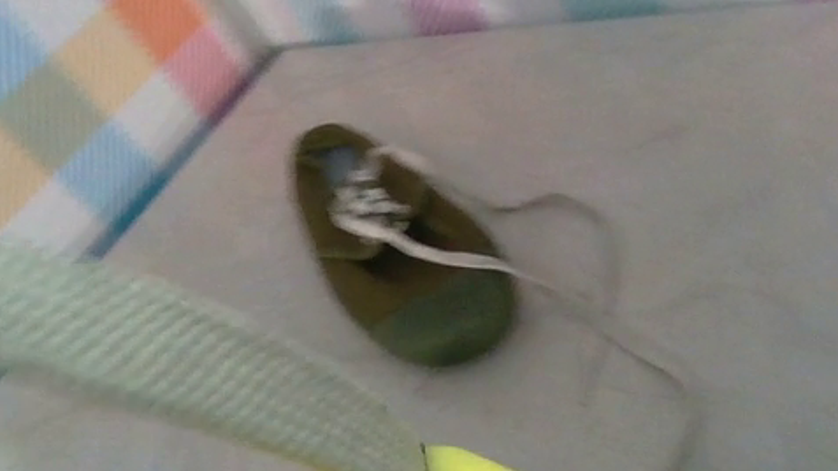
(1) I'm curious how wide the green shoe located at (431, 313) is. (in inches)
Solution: Around 3.7 in
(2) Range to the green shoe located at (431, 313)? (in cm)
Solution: Around 39.2 cm
